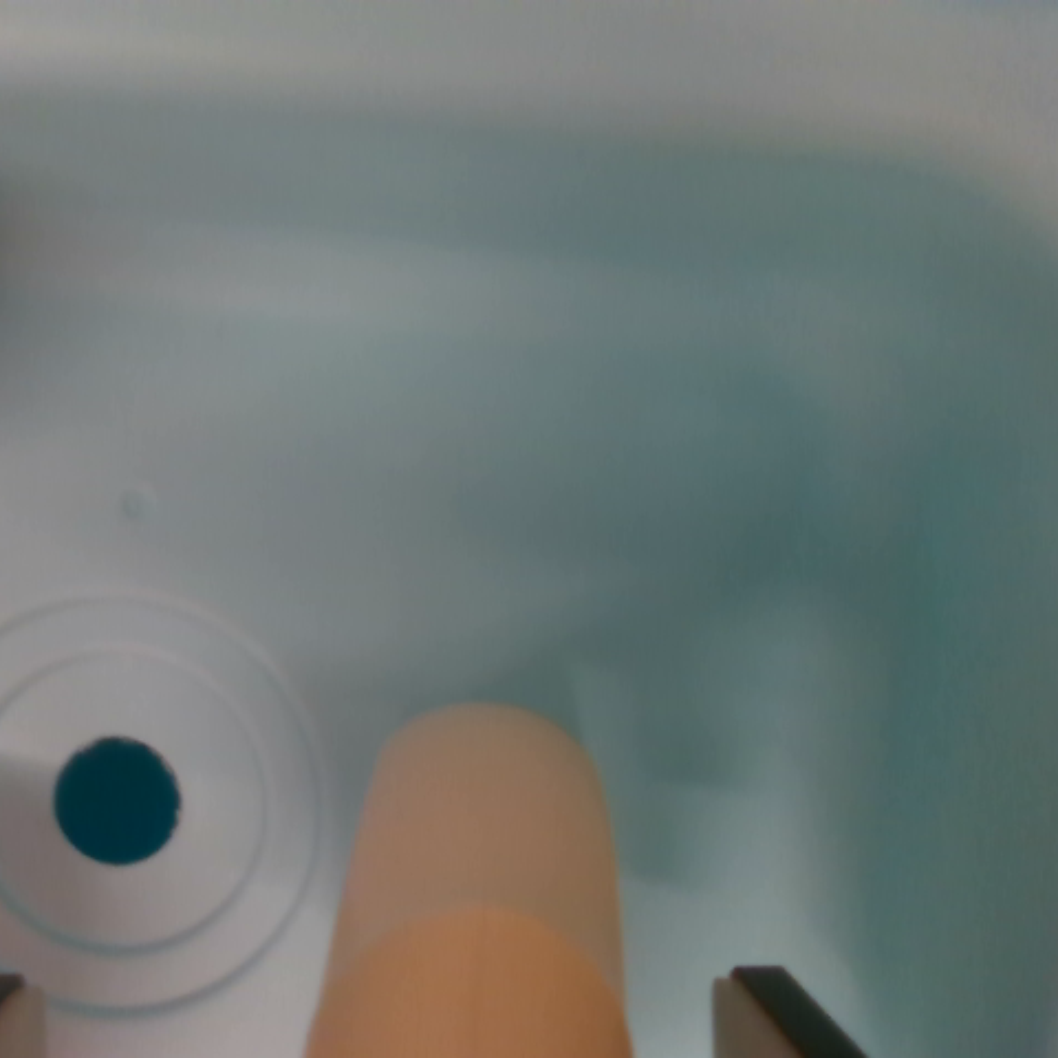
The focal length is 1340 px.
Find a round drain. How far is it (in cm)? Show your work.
Location: (111, 787)
Opposite edges: (113, 600), (113, 1010)
Apparent size = 1010 - 600 = 410 px
Physical size ≈ 5.8 cm
Distance = focal length × physical size / apparent size = 1340 × 5.8 / 410 = 19.0 cm
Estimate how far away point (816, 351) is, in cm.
17.2
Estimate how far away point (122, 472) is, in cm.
18.4
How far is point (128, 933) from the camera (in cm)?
19.0
